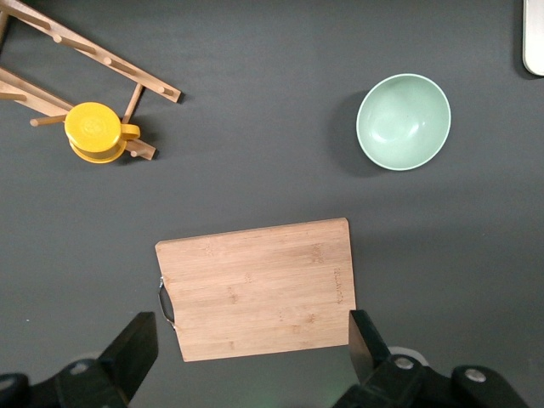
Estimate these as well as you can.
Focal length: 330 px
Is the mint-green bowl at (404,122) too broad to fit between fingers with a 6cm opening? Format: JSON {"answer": true}
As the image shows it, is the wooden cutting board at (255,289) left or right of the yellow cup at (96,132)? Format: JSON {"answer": "right"}
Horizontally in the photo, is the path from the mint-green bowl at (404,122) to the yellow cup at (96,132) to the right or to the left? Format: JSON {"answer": "left"}
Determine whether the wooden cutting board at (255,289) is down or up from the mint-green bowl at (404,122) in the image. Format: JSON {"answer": "down"}
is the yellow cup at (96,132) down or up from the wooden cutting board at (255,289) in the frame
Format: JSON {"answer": "up"}
